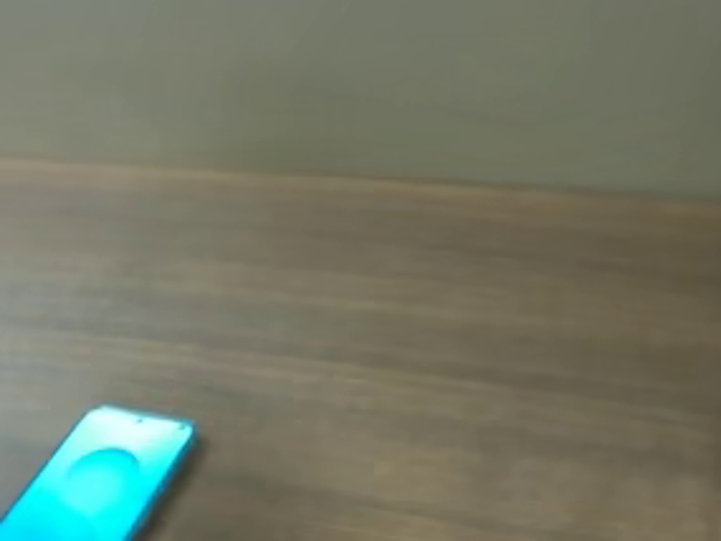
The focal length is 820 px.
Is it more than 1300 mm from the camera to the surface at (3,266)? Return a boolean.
false
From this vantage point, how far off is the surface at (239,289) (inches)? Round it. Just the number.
22
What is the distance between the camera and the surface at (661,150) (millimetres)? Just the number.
626
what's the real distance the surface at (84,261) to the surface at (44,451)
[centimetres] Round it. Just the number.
20
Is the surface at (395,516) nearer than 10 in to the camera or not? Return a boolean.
false
